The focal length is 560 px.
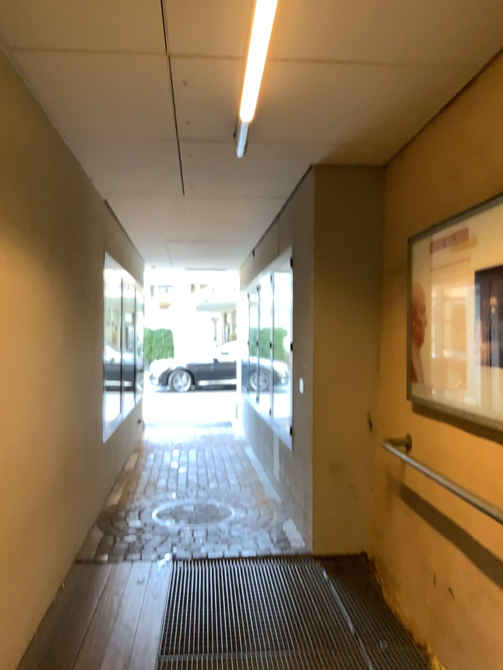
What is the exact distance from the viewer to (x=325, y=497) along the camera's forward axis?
376cm

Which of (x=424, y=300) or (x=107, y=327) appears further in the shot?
(x=107, y=327)

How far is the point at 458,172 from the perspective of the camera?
8.57 ft

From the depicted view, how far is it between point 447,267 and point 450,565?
1.34 meters

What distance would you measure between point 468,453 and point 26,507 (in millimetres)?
1953

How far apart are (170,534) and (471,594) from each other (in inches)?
92.6

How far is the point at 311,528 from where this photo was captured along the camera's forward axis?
12.5 feet

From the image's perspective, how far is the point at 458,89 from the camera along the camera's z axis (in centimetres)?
255

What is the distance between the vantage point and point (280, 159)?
11.5 feet

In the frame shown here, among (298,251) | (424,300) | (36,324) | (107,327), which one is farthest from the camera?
(107,327)

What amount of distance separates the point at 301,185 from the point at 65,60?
2025 mm

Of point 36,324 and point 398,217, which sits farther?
point 398,217

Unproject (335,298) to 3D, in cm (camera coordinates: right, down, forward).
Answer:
(55, -23, 374)

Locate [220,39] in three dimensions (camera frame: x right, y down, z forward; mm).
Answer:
(-123, -1111, 2123)

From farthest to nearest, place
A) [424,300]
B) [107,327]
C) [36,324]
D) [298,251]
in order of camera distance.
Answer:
[107,327]
[298,251]
[424,300]
[36,324]

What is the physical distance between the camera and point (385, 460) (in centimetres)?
347

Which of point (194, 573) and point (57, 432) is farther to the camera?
point (194, 573)

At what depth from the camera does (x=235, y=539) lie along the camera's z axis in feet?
13.0

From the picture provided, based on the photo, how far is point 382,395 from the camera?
364 cm

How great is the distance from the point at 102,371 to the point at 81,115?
2.29 meters

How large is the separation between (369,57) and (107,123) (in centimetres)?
142

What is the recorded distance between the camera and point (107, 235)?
15.9 feet

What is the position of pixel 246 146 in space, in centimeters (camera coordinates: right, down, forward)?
(-4, -109, 328)
